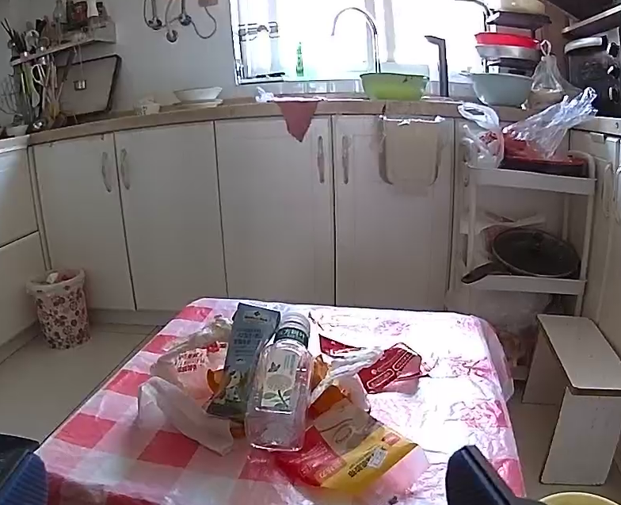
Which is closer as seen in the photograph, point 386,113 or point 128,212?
point 386,113

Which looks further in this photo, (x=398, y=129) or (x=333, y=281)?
(x=333, y=281)

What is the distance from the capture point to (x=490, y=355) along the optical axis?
0.695 metres

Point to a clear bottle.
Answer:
(280, 395)

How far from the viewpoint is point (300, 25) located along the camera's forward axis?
197.1 cm

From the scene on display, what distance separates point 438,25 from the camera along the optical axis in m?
1.796

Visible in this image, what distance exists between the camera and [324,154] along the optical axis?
4.868 ft

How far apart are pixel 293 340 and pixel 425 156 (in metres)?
0.944

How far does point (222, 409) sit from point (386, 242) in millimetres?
1120

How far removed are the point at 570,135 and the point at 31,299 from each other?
1.930m

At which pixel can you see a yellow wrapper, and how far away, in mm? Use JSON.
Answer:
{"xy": [353, 462], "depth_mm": 417}

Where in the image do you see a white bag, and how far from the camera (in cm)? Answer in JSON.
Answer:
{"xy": [183, 411], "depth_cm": 47.8}

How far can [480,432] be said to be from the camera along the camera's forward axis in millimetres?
485

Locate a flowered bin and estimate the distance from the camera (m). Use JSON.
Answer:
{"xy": [62, 307], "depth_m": 1.569}

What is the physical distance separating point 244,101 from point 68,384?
130.4 cm

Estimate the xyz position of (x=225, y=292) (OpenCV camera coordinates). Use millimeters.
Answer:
(-294, 136, 1671)

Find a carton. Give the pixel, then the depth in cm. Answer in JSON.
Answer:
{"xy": [242, 371], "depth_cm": 48.3}

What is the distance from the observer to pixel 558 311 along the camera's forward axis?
1.290m

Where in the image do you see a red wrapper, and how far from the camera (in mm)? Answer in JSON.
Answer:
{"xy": [385, 375], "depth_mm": 588}

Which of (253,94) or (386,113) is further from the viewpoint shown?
(253,94)

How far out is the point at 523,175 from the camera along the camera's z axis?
1167 millimetres

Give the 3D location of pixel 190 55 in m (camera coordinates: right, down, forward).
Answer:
(-0.498, -0.879, 1.985)

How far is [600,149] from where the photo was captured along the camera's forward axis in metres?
1.118
